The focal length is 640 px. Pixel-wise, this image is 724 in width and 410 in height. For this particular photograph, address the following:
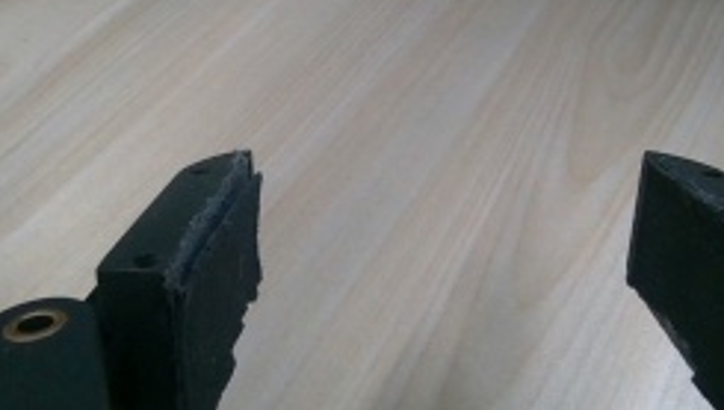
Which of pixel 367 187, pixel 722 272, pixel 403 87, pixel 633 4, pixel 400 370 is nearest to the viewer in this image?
pixel 722 272

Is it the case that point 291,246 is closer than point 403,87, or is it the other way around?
point 291,246

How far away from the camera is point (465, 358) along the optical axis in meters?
0.154

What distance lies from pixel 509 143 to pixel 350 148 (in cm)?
4.7

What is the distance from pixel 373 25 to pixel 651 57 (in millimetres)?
95

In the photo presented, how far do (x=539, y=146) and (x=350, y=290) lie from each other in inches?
2.84

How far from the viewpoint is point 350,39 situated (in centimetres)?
21.0

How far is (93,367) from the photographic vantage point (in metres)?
0.062

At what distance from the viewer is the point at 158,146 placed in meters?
0.185

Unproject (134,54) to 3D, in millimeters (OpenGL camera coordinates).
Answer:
(-72, 48, -204)

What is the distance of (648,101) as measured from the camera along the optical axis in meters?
0.198

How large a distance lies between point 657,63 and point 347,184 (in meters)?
0.114

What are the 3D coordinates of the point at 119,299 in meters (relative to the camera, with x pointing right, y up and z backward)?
(-0.025, -0.010, -0.069)

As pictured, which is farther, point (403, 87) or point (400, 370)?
point (403, 87)

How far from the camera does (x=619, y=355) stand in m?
0.155

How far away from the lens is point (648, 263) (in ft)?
0.322

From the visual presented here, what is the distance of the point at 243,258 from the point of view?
0.093 meters

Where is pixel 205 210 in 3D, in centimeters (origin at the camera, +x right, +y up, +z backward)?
(-1.9, -0.1, -8.1)

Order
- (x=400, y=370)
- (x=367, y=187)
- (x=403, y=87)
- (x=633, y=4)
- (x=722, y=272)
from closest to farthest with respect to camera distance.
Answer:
1. (x=722, y=272)
2. (x=400, y=370)
3. (x=367, y=187)
4. (x=403, y=87)
5. (x=633, y=4)

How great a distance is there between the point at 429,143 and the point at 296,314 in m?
0.064

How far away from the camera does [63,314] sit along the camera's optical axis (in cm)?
7.0

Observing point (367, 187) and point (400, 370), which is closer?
point (400, 370)

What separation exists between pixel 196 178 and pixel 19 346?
32mm
